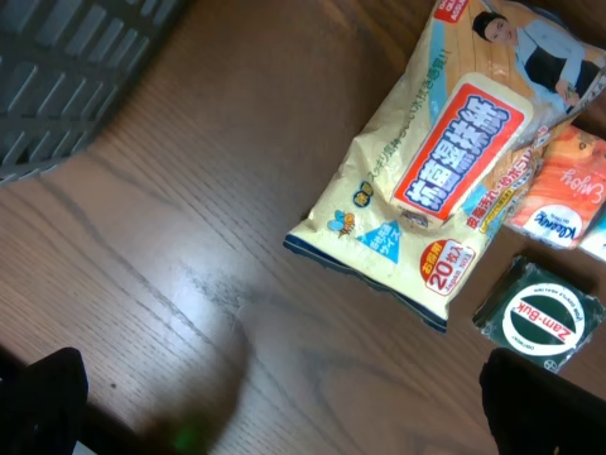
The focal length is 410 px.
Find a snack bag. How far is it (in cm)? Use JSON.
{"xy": [501, 77], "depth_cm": 23.9}
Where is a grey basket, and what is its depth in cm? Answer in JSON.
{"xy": [5, 73], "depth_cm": 16.7}
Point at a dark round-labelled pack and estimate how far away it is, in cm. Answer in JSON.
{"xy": [538, 316], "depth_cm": 28.8}
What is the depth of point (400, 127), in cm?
26.4
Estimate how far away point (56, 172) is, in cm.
32.8
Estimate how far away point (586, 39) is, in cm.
27.9
